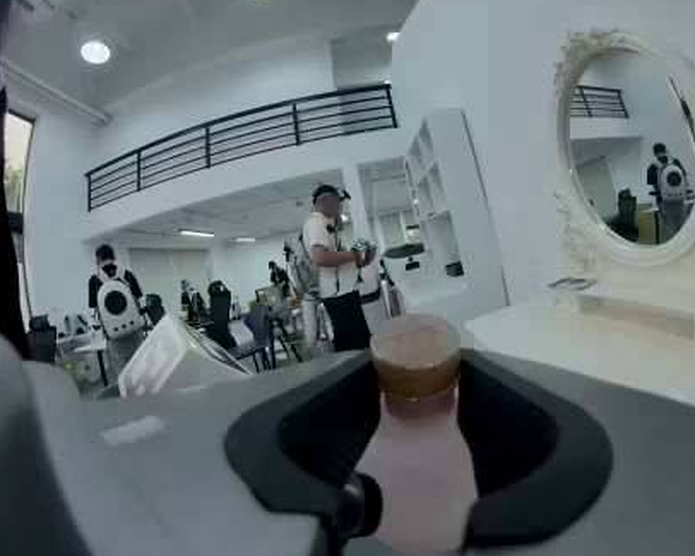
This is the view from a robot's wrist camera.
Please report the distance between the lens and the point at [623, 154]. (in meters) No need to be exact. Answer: 0.39
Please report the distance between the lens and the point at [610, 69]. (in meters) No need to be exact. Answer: 0.30
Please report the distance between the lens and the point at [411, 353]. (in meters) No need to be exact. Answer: 0.09
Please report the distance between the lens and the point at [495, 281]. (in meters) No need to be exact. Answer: 1.38
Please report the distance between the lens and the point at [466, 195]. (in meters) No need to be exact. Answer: 1.35
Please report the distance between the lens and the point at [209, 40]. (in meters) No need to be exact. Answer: 3.11
